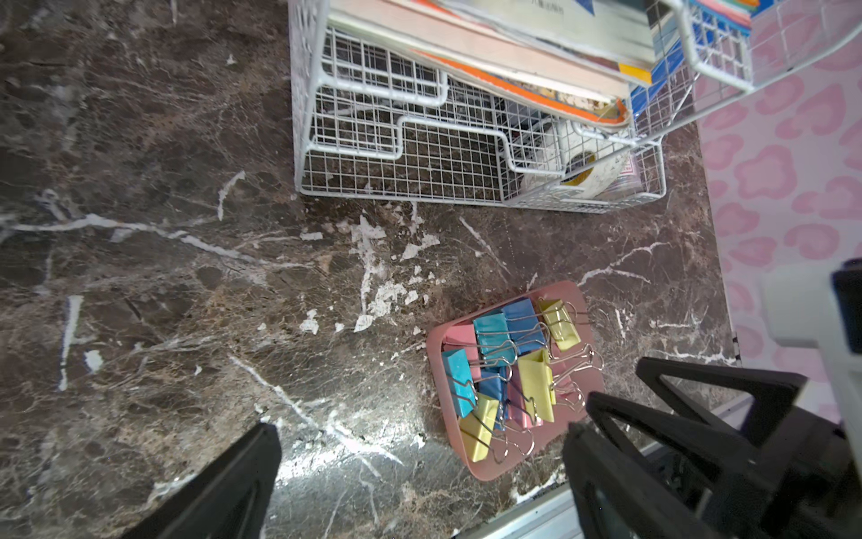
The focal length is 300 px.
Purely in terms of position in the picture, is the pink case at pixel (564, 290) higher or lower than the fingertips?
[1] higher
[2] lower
1
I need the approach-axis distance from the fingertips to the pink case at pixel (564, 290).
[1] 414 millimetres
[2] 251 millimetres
2
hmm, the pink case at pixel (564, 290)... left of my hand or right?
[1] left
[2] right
2
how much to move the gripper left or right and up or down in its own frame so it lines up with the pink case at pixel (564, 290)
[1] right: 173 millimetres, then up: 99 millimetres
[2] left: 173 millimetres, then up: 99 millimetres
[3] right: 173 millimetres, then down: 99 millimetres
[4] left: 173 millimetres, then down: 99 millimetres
3
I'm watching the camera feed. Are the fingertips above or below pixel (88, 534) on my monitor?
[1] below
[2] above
2
